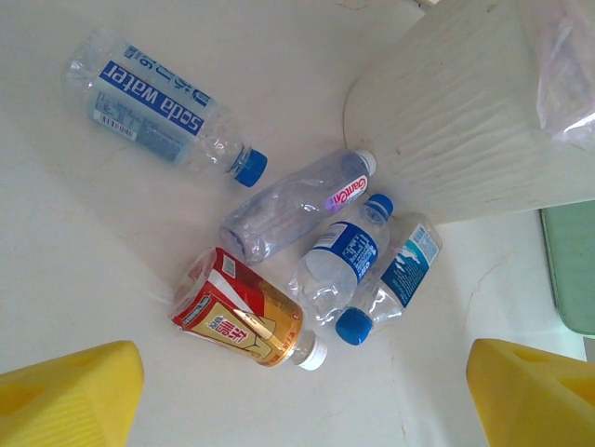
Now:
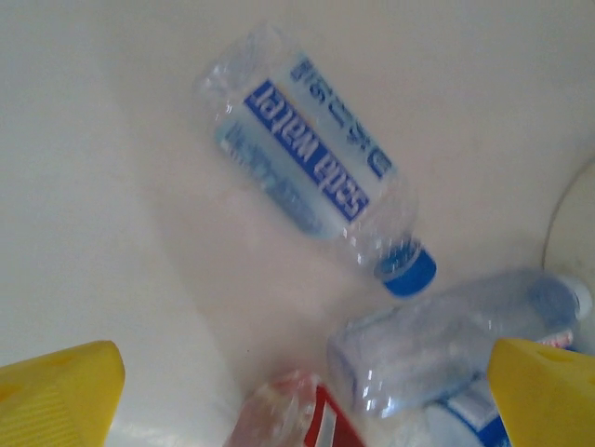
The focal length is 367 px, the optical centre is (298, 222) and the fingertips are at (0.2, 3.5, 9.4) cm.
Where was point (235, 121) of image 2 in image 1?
[98, 92]
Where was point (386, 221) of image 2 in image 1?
[219, 130]
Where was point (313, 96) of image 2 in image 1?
[144, 65]
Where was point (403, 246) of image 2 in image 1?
[240, 151]
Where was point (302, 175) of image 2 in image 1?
[154, 113]
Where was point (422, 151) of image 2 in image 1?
[239, 99]
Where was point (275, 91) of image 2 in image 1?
[118, 67]
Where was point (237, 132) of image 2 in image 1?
[102, 98]
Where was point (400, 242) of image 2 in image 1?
[234, 145]
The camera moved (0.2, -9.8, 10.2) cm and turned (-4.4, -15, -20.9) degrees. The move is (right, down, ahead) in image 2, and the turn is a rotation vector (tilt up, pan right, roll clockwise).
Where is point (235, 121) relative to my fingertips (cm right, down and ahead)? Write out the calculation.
In image 1: (98, 92)
Lens distortion: small
Corrected for the turn = (98, 92) rotated by (4.4, 15, 20.9) degrees = (262, 28)
Shift in y = 28 − 121 = -93 px
Pixels from centre = 28 − 222 = -194 px
Depth = (focal length × move down − pixels from centre × move ahead) ÷ shift = (367 × (-9.8) − (-194) × 10.2) ÷ (-93) = (-3596.6 − (-1978.8)) ÷ (-93) = -1617.8 ÷ (-93) = 17.4 cm
Right of the camera = (x − centre x) × depth ÷ focal length = (235 − 298) × 17.4 ÷ 367 = -3.0 cm
Down from the camera = (y − centre y) × depth ÷ focal length = (121 − 222) × 17.4 ÷ 367 = -4.8 cm
From the fingertips = (right, down, depth) − fingertips = (-3.0, -4.8, 17.4) − (0.2, 3.5, 9.4) = (-3.2, -8.3, 8.0) cm
Between the fingers? no
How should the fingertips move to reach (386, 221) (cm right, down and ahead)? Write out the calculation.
In image 1: (219, 130)
Lens distortion: small
Corrected for the turn = (219, 130) rotated by (4.4, 15, 20.9) degrees = (357, 96)
Shift in y = 96 − 221 = -125 px
Pixels from centre = 96 − 222 = -126 px
Depth = (focal length × move down − pixels from centre × move ahead) ÷ shift = (367 × (-9.8) − (-126) × 10.2) ÷ (-125) = (-3596.6 − (-1285.2)) ÷ (-125) = -2311.4 ÷ (-125) = 18.5 cm
Right of the camera = (x − centre x) × depth ÷ focal length = (386 − 298) × 18.5 ÷ 367 = 4.4 cm
Down from the camera = (y − centre y) × depth ÷ focal length = (221 − 222) × 18.5 ÷ 367 = -0.1 cm
From the fingertips = (right, down, depth) − fingertips = (4.4, -0.1, 18.5) − (0.2, 3.5, 9.4) = (4.2, -3.6, 9.1) cm
Between the fingers? no
